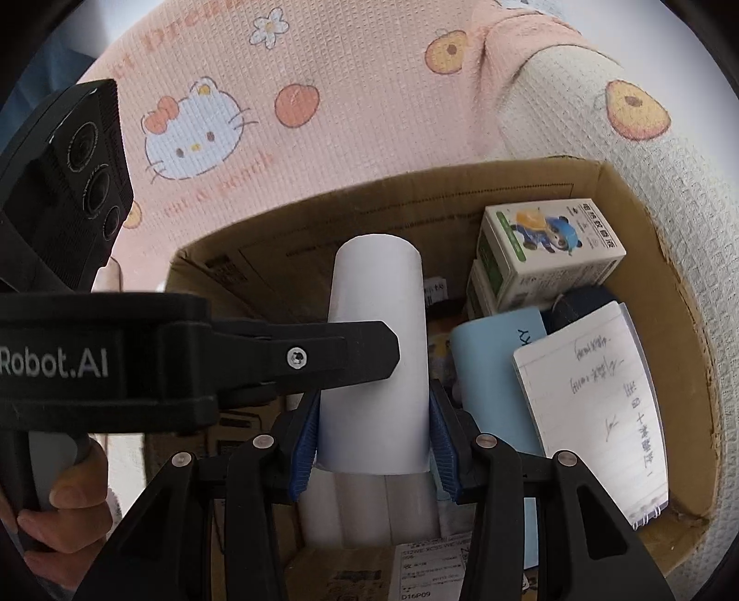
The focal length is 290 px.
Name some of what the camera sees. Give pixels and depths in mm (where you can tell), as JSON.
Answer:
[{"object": "open box", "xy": [679, 347]}, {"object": "panda carton", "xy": [549, 249], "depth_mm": 117}, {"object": "notebook", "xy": [596, 407], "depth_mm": 94}, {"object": "pink blanket", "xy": [323, 153], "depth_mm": 336}]

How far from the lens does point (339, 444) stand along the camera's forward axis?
9.5 cm

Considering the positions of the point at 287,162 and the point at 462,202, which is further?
the point at 287,162

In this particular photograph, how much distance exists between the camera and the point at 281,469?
0.071m

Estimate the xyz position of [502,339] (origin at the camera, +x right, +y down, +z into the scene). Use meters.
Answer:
(0.067, 0.015, 0.134)

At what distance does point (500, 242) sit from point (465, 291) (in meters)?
0.073

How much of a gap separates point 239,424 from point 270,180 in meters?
0.325

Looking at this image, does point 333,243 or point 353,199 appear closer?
point 353,199

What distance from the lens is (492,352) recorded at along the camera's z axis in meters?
0.133

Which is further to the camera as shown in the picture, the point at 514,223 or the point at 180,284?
the point at 180,284

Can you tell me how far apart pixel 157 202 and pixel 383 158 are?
0.370 m

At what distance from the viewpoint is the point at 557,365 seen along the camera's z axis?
0.108 metres

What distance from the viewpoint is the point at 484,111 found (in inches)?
9.70

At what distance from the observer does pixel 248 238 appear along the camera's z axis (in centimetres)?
14.3

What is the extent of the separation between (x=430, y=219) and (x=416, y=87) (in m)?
0.253

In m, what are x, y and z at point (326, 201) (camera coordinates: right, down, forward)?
(-0.021, -0.052, 0.129)

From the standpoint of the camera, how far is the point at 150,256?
405 mm

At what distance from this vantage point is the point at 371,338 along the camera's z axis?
9.3 centimetres
